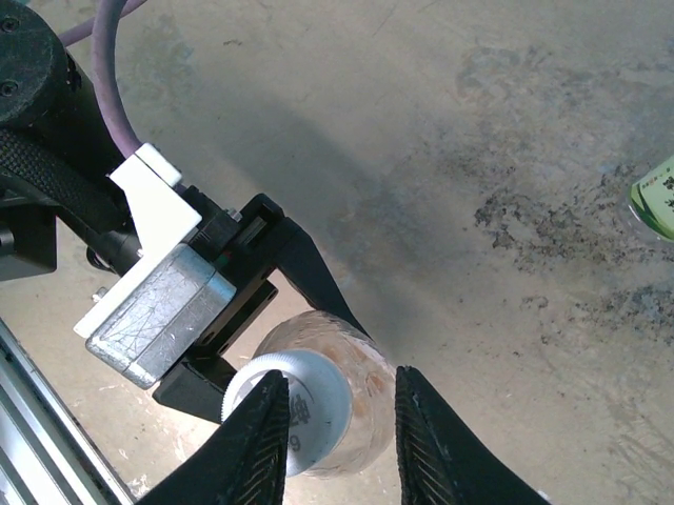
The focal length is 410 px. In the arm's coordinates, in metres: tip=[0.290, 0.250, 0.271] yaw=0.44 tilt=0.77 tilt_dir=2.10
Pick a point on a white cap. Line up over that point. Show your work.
White cap: pixel (300, 404)
Where the gripper would land: (346, 389)
Gap right in the image ≈ -0.011 m
Gap up in the image ≈ -0.004 m
Image right, in the arm's axes = (cos(yaw), sin(yaw)) = (cos(0.44), sin(0.44)) = (0.905, 0.426)
Image up, in the arm's axes = (-sin(yaw), cos(yaw)) = (-0.426, 0.905)
Move = gap right × image right + gap up × image up = -0.011 × (0.905, 0.426) + (-0.004) × (-0.426, 0.905) = (-0.008, -0.008) m
Target = tip + move = (0.290, 0.250) + (-0.008, -0.008) = (0.282, 0.242) m
Length of the move = √((-0.008)² + (-0.008)²) = 0.011 m
Already lined up (within 0.02 m)? 0.011 < 0.02, so yes
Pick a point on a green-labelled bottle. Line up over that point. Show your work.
Green-labelled bottle: pixel (658, 201)
Where the gripper would land: (346, 389)
Gap right in the image ≈ 0.217 m
Gap up in the image ≈ 0.122 m
Image right, in the arm's axes = (cos(yaw), sin(yaw)) = (cos(0.44), sin(0.44)) = (0.905, 0.426)
Image up, in the arm's axes = (-sin(yaw), cos(yaw)) = (-0.426, 0.905)
Move = gap right × image right + gap up × image up = 0.217 × (0.905, 0.426) + 0.122 × (-0.426, 0.905) = (0.144, 0.203) m
Target = tip + move = (0.290, 0.250) + (0.144, 0.203) = (0.434, 0.453) m
Length of the move = √(0.144² + 0.203²) = 0.249 m
Already lined up (within 0.02 m)? 0.249 ≥ 0.02, so no
